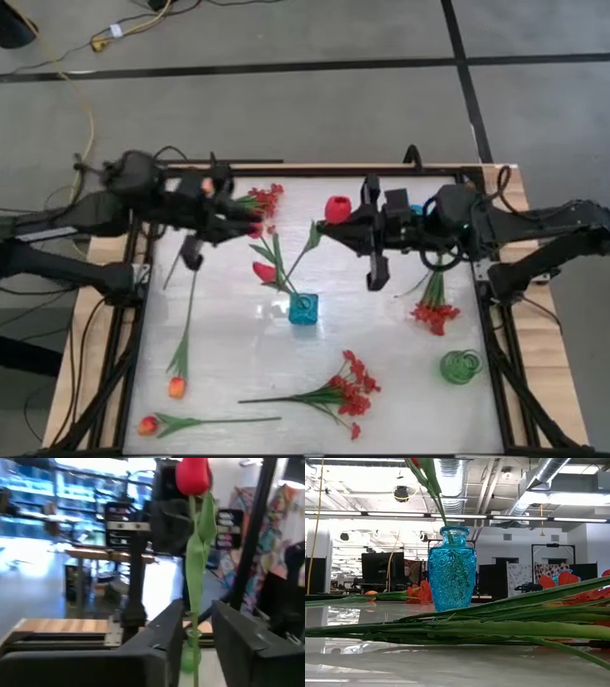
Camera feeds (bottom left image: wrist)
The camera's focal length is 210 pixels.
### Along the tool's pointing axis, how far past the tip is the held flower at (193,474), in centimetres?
Around 11.0 centimetres

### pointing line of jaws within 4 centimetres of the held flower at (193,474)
No

